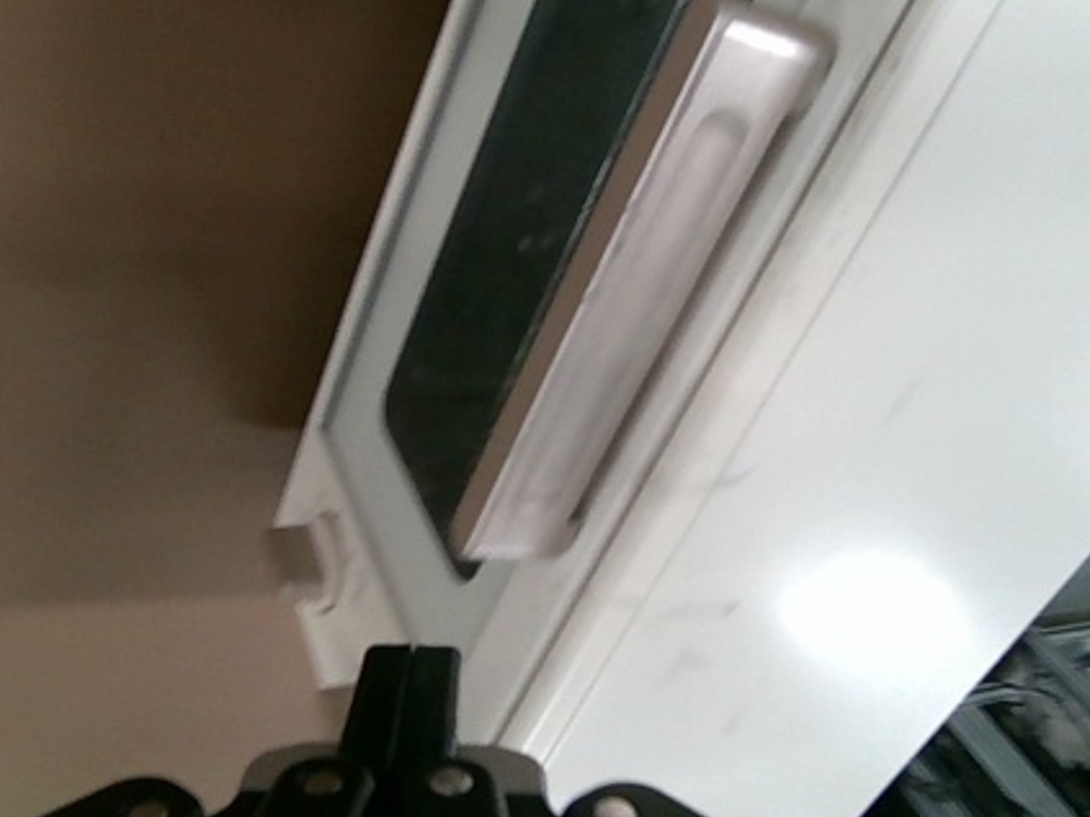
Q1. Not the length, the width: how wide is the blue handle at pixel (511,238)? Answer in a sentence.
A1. This image doesn't seem to have a blue handle in it.

Q2. Find the long silvery bar handle. Give the pixel, then the depth in centimetres.
A2. (645,279), 19.9 cm

